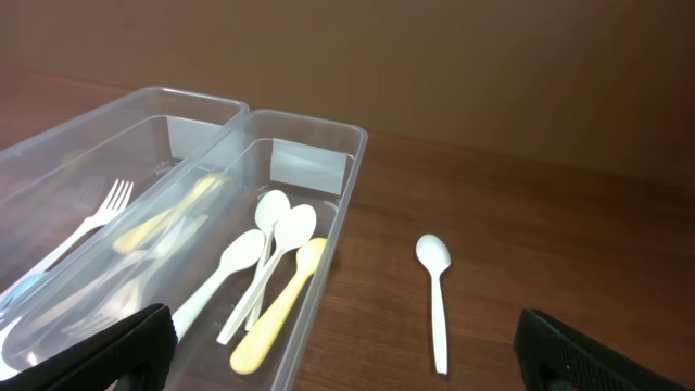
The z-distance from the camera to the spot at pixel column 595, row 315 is 339 millimeters.
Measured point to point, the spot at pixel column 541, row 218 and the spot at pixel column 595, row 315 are 156 millimeters apart.
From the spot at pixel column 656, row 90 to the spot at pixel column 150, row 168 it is 737 millimeters.
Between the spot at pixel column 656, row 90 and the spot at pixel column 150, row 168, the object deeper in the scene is the spot at pixel column 656, row 90.
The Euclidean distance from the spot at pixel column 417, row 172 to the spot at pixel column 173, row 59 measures 460 millimeters.
